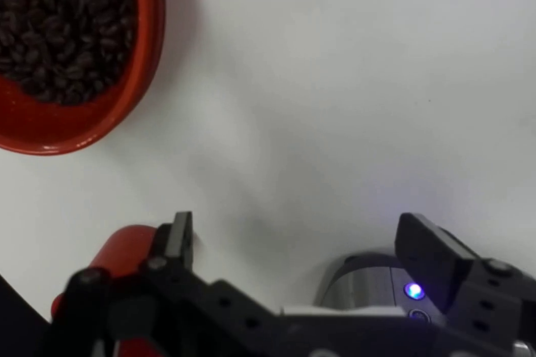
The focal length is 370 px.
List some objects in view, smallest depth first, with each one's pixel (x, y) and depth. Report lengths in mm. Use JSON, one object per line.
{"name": "coffee bean", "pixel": [105, 18], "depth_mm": 198}
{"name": "coffee bean", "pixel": [109, 43], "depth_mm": 205}
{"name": "coffee bean", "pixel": [69, 48], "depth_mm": 209}
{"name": "coffee bean", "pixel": [85, 59], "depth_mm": 211}
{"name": "coffee bean", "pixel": [73, 72], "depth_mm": 217}
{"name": "coffee bean", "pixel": [33, 56], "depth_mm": 219}
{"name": "coffee bean", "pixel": [59, 82], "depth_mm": 226}
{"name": "coffee bean", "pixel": [40, 74], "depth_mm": 226}
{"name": "coffee bean", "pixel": [70, 98], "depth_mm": 230}
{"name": "coffee bean", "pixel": [47, 95], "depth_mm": 233}
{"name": "coffee bean", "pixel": [29, 86], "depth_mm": 233}

